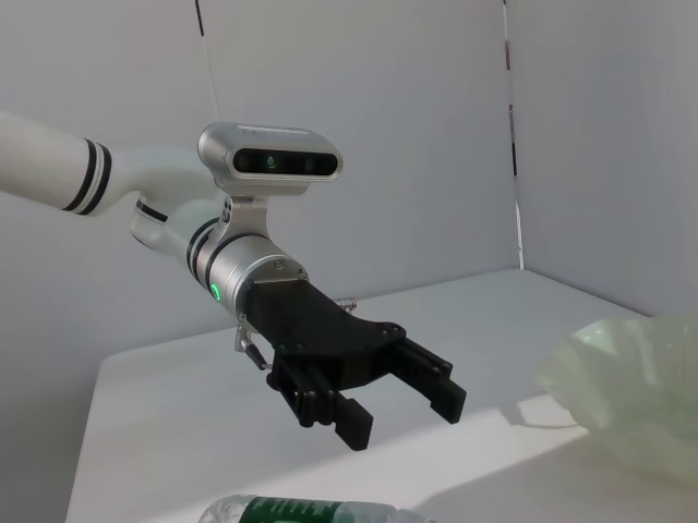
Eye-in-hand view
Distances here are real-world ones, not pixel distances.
Operator: Please compute the straight-line distance between the spot at pixel (x=238, y=207) and the spot at pixel (x=86, y=73). Round it. Reply in plain English.
Robot: About 45 centimeters apart.
Operator: i need the depth for the spot at pixel (x=86, y=73)
Round it. Reply in plain English.
Robot: Approximately 77 centimeters.
Operator: does the spot at pixel (x=238, y=207) sit further than 30 centimeters away from the lens
Robot: Yes.
Operator: How distant is the spot at pixel (x=369, y=150) from the spot at pixel (x=213, y=371)? Round it. Reply in plain English.
Robot: Straight line: 36 centimeters.
Operator: Seen from the camera, which is farther off, the spot at pixel (x=639, y=250) or the spot at pixel (x=515, y=437)? Reply in plain English.
Robot: The spot at pixel (x=639, y=250) is more distant.
Operator: Judging from the image, how far is the spot at pixel (x=639, y=250) from the spot at pixel (x=378, y=485)? Round it. Reply in plain English.
Robot: It's about 43 centimeters.
Operator: How far does the spot at pixel (x=378, y=485) lie from the point of view of this shot? Round it. Reply in plain English.
Robot: Around 49 centimeters.
